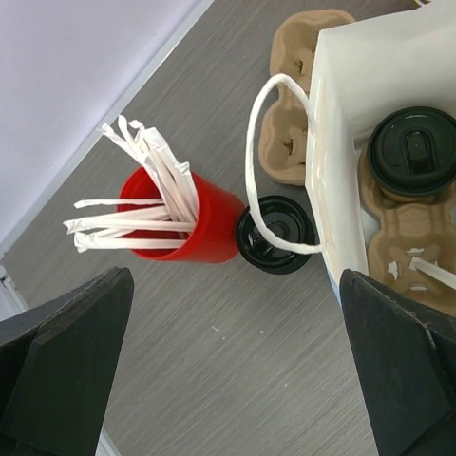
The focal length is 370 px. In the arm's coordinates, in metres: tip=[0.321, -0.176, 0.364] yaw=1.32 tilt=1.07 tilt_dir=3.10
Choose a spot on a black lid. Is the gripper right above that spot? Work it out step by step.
Black lid: pixel (417, 147)
Where the gripper would land: (334, 284)
Offset right in the picture ~ 0.094 m
Offset up in the picture ~ 0.123 m
Picture right, in the arm's axes = (cos(yaw), sin(yaw)) = (cos(1.32), sin(1.32)) = (0.248, 0.969)
Picture up, in the arm's axes = (-sin(yaw), cos(yaw)) = (-0.969, 0.248)
Move = offset right * picture right + offset up * picture up = 0.094 * (0.248, 0.969) + 0.123 * (-0.969, 0.248) = (-0.096, 0.122) m
Goal = tip + move = (0.321, -0.176) + (-0.096, 0.122) = (0.225, -0.054) m
Distance to move = sqrt((-0.096)**2 + 0.122**2) = 0.155 m
Lined up (within 0.02 m)? 0.155 >= 0.02, so no
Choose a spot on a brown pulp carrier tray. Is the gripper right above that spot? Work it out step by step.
Brown pulp carrier tray: pixel (417, 228)
Where the gripper would land: (334, 284)
Offset right in the picture ~ 0.097 m
Offset up in the picture ~ 0.060 m
Picture right, in the arm's axes = (cos(yaw), sin(yaw)) = (cos(1.32), sin(1.32)) = (0.248, 0.969)
Picture up, in the arm's axes = (-sin(yaw), cos(yaw)) = (-0.969, 0.248)
Move = offset right * picture right + offset up * picture up = 0.097 * (0.248, 0.969) + 0.060 * (-0.969, 0.248) = (-0.034, 0.109) m
Goal = tip + move = (0.321, -0.176) + (-0.034, 0.109) = (0.287, -0.067) m
Distance to move = sqrt((-0.034)**2 + 0.109**2) = 0.114 m
Lined up (within 0.02 m)? 0.114 >= 0.02, so no
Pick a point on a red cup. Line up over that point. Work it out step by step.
Red cup: pixel (210, 242)
Where the gripper would land: (334, 284)
Offset right in the picture ~ -0.121 m
Offset up in the picture ~ 0.046 m
Picture right, in the arm's axes = (cos(yaw), sin(yaw)) = (cos(1.32), sin(1.32)) = (0.248, 0.969)
Picture up, in the arm's axes = (-sin(yaw), cos(yaw)) = (-0.969, 0.248)
Move = offset right * picture right + offset up * picture up = -0.121 * (0.248, 0.969) + 0.046 * (-0.969, 0.248) = (-0.075, -0.106) m
Goal = tip + move = (0.321, -0.176) + (-0.075, -0.106) = (0.246, -0.282) m
Distance to move = sqrt((-0.075)**2 + (-0.106)**2) = 0.130 m
Lined up before the move (within 0.02 m)? 0.130 >= 0.02, so no
